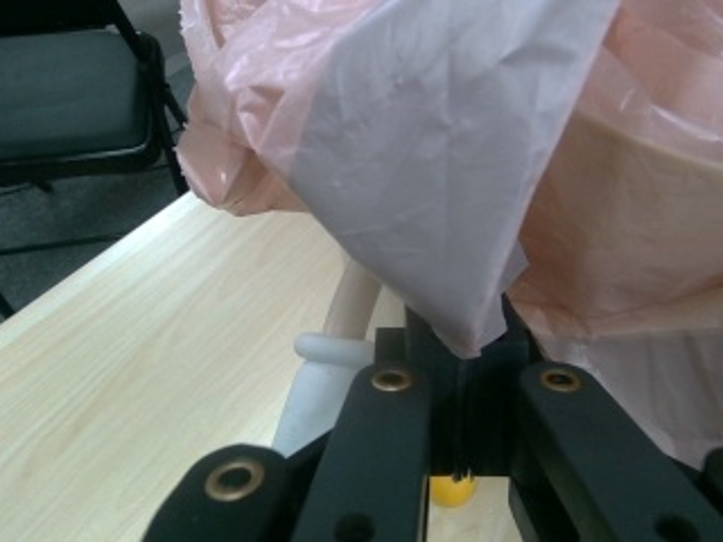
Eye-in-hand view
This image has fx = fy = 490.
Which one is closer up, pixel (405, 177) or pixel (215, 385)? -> Going with pixel (405, 177).
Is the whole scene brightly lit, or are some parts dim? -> The tabletop is fairly bright, while the floor and the chair in the corner are dim.
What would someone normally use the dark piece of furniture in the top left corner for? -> It is a chair, so it is normally used for sitting on.
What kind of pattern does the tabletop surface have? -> It has a pale wood-grain pattern with fine streaks.
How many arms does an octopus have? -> An octopus has eight arms.
